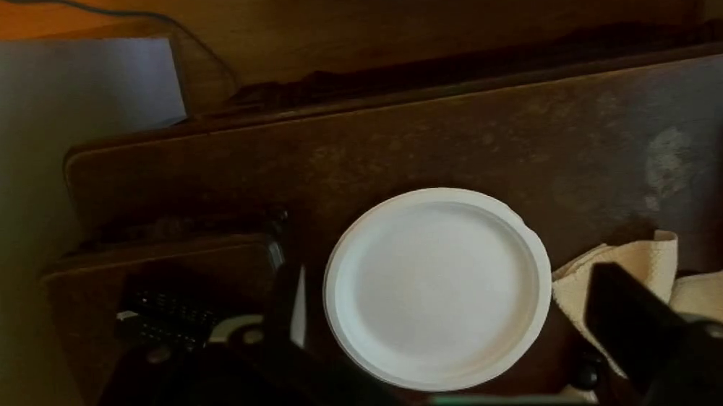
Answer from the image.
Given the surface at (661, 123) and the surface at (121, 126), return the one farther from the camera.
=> The surface at (121, 126), I'd say.
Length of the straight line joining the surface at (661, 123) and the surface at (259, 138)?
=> That's roughly 43 cm.
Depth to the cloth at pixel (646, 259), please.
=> About 57 cm.
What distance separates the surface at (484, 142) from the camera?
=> Close to 58 cm.
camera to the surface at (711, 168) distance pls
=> The depth is 58 cm.
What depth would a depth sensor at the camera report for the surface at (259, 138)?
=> 58 cm.
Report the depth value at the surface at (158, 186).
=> 60 cm or so.
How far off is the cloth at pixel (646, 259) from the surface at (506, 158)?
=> About 18 cm.
